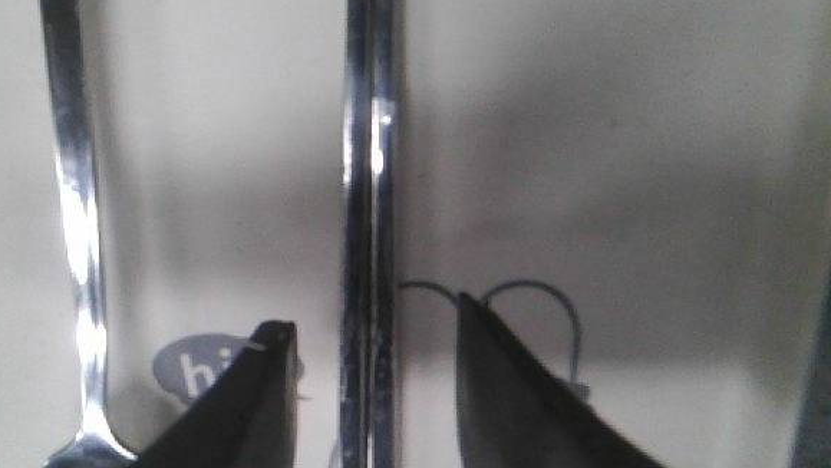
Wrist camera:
Relative to where the hand is now, is the fork left or right? Left
To aim the TCP right at the white plate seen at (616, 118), is that up or down in the image? Up
Up or down from the gripper's aim in the wrist cam: how far to the fork, in meters? 0.030 meters down
